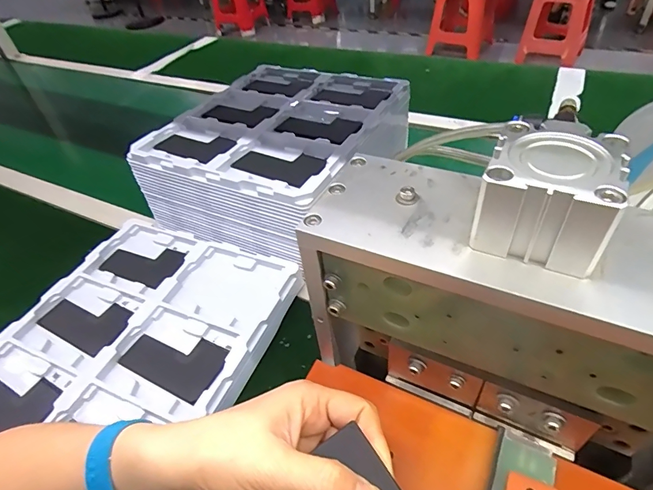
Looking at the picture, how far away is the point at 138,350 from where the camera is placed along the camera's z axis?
0.438 metres

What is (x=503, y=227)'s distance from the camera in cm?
18.0

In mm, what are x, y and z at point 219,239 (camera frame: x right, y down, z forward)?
(-140, -7, 527)

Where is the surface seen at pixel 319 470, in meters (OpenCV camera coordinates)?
(-0.004, 0.108, 0.194)

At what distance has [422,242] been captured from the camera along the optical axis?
20.0 centimetres

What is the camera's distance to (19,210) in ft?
2.264

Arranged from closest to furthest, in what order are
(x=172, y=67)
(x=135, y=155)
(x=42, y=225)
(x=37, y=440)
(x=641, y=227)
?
1. (x=641, y=227)
2. (x=37, y=440)
3. (x=135, y=155)
4. (x=42, y=225)
5. (x=172, y=67)

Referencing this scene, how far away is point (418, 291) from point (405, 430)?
4.43 inches

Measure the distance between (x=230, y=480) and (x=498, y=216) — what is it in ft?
0.577

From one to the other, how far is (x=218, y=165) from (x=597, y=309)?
1.383ft

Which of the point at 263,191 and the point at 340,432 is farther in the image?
the point at 263,191

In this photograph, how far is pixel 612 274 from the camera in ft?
0.579

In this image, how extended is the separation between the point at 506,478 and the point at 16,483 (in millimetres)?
304

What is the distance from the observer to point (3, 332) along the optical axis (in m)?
0.459

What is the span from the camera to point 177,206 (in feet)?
1.814

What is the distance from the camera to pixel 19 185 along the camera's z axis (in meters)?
0.731

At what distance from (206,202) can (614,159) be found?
440 millimetres

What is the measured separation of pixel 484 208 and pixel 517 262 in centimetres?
3.3

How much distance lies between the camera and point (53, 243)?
68.1 centimetres

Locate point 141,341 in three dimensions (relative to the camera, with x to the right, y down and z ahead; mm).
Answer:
(-204, 106, 445)

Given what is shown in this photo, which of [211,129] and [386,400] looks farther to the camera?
[211,129]

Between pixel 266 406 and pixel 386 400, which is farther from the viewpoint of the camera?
pixel 386 400

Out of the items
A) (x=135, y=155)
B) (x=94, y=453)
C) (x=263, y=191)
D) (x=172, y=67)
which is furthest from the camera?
(x=172, y=67)
